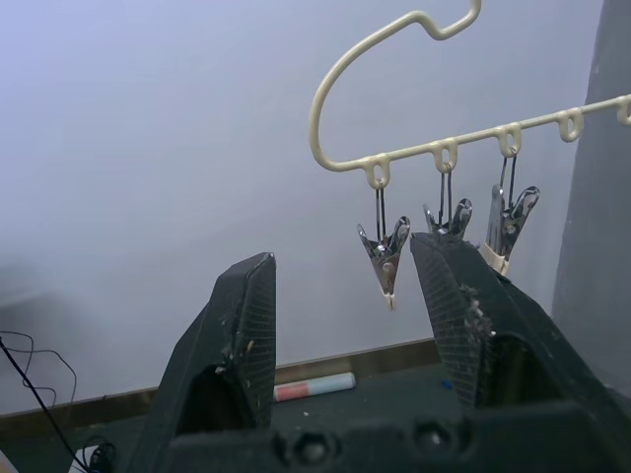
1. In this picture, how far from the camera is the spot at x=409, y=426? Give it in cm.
around 5.4 cm
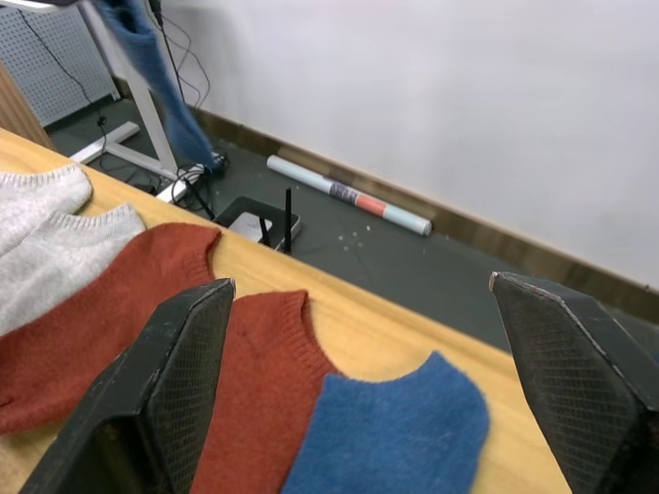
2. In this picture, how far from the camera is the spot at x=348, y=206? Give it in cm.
around 129.0 cm
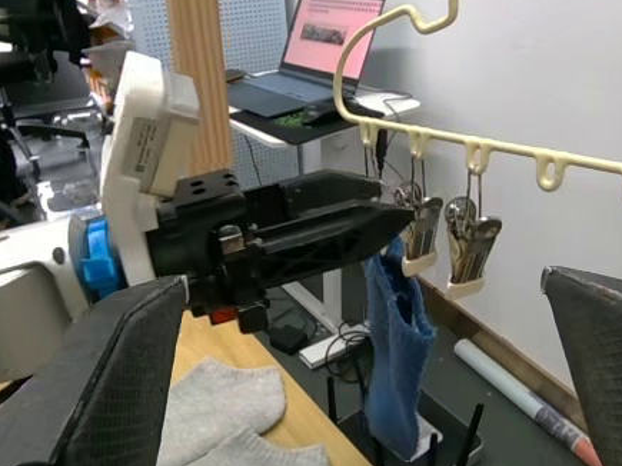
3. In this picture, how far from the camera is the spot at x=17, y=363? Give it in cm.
around 22.7 cm
